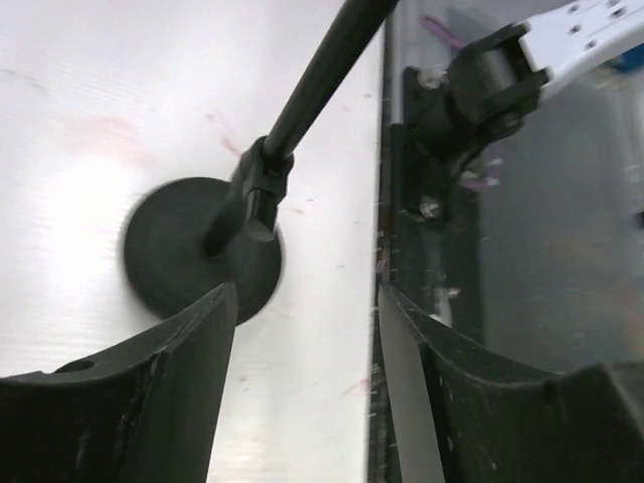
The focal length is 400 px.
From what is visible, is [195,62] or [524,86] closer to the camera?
[524,86]

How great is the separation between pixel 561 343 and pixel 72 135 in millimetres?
569

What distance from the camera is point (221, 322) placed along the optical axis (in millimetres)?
127

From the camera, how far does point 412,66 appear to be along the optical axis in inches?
19.58

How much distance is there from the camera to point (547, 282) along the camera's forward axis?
0.514 metres

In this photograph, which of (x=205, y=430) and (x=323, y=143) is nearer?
(x=205, y=430)

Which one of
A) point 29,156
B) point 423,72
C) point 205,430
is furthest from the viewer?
point 423,72

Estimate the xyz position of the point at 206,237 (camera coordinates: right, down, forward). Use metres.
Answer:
(-0.088, -0.006, 0.292)

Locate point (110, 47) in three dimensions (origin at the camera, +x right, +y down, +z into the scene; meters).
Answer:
(-0.182, -0.168, 0.331)

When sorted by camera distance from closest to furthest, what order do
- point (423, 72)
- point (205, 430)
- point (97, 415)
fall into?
point (97, 415) → point (205, 430) → point (423, 72)

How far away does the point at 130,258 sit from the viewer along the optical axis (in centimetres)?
28.4

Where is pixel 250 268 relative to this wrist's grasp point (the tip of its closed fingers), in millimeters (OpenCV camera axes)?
(-54, -1, 169)

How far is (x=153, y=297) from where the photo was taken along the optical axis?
0.929ft

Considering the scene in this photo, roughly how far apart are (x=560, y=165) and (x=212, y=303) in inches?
25.43

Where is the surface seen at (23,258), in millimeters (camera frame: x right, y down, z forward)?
(-203, 8, 263)

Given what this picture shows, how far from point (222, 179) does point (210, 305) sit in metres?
0.232

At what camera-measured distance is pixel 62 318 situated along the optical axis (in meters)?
0.264

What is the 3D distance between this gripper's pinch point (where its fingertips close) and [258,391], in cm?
19.2

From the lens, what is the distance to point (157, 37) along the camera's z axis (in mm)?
353

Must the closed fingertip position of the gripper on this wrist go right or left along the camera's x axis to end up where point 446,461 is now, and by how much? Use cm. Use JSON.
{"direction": "right", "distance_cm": 2.8}

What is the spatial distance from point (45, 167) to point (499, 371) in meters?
0.328

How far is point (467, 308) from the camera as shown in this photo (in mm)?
434

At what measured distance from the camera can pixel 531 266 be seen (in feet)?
1.660

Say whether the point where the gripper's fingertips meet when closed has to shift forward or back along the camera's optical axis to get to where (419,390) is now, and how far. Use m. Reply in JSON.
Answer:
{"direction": "back", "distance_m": 0.063}

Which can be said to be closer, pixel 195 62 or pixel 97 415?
pixel 97 415

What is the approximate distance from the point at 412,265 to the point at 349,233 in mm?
79

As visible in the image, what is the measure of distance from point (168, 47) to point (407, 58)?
0.975 feet
